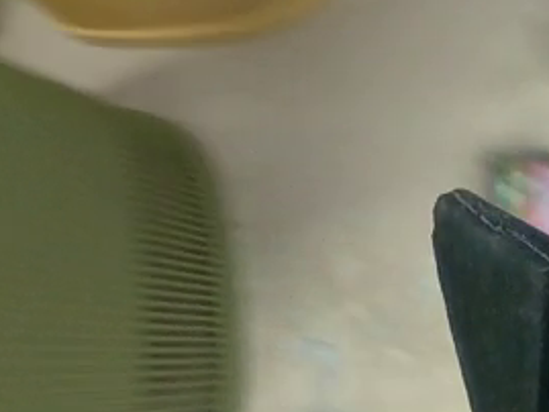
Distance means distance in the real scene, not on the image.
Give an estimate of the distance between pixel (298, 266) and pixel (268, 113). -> 0.092 m
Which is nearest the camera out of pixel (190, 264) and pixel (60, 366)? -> pixel (60, 366)
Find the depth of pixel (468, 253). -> 0.136 m
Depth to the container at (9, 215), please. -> 0.311 m
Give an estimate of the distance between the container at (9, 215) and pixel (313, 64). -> 0.224 m
